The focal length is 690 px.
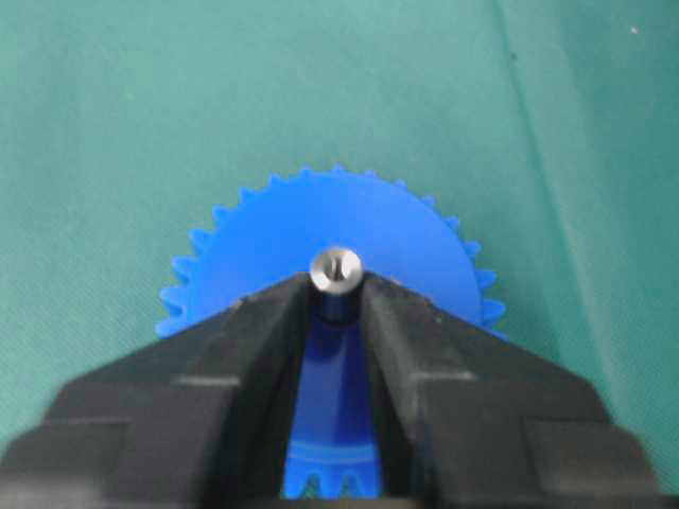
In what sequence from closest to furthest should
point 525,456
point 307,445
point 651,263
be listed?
point 525,456 → point 307,445 → point 651,263

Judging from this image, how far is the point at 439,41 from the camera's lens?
10.29 inches

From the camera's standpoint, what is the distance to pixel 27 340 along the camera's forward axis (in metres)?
0.215

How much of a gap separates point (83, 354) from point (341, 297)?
100mm

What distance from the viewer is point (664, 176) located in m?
0.241

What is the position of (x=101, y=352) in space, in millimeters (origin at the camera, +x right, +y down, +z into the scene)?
(-72, 27, 214)

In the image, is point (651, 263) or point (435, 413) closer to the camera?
point (435, 413)

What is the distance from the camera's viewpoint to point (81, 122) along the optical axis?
9.68 inches

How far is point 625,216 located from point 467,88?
7.2cm

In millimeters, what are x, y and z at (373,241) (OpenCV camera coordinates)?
(10, -6, 172)

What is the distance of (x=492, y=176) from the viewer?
0.240 meters

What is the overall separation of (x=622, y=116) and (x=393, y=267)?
0.425ft

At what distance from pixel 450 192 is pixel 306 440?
108mm

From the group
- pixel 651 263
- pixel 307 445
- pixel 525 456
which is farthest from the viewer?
pixel 651 263

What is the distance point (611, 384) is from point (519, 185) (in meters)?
0.073

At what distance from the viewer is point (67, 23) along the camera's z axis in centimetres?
26.2

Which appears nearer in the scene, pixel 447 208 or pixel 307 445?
pixel 307 445

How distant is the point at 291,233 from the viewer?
173 mm

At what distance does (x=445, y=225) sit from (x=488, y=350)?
0.079 m

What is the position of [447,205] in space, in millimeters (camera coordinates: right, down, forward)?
(38, -20, 234)

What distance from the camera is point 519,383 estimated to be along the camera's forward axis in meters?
0.087

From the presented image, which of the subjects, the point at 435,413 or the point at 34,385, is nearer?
the point at 435,413

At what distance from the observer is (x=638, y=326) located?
22.0 cm
